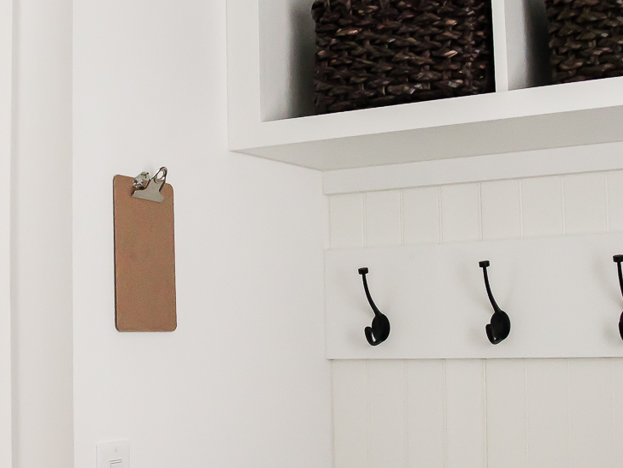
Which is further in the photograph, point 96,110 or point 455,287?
point 455,287

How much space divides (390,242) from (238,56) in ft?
1.36

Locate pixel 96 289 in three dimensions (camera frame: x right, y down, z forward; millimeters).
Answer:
(-262, 68, 1210)

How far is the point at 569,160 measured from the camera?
5.11 feet

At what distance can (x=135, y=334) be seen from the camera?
1271 mm

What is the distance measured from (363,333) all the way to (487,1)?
0.60m

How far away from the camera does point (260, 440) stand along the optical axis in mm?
1516

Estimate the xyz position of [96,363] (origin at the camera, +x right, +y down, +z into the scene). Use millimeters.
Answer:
(-259, 156, 1202)

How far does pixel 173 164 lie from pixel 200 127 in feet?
0.31

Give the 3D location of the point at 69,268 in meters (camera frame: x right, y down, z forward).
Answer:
(-0.29, 0.04, 1.18)

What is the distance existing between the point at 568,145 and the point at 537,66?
0.13 m

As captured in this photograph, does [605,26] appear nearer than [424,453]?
Yes

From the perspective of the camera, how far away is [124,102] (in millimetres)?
1282

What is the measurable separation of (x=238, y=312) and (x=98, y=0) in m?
0.50

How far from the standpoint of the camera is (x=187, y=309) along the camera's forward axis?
138 cm

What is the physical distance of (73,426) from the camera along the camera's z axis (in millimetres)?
1155

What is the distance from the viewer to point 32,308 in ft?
3.93

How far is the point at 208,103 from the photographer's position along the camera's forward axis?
1461 millimetres

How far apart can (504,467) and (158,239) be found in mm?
678

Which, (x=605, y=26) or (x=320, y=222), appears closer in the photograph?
(x=605, y=26)

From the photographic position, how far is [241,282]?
1499 millimetres
